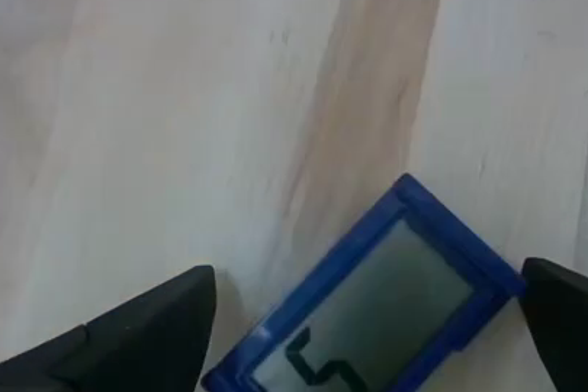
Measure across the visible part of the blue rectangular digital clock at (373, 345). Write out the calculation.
True size ≈ 3.3 cm
Opposite edges: (305, 278), (417, 388)
Size in the image = √((417 - 305)² + (388 - 278)²) = 157 px
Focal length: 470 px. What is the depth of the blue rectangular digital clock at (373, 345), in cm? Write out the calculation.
Depth = focal length · true size / size in the image = 470 · 3.3 / 157 = 9.9 cm
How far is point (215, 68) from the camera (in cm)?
13.0
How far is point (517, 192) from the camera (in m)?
0.118
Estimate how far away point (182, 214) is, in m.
0.122
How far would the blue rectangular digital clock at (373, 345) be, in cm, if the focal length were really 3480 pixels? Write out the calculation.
Depth = focal length · true size / size in the image = 3480 · 3.3 / 157 = 73.1 cm
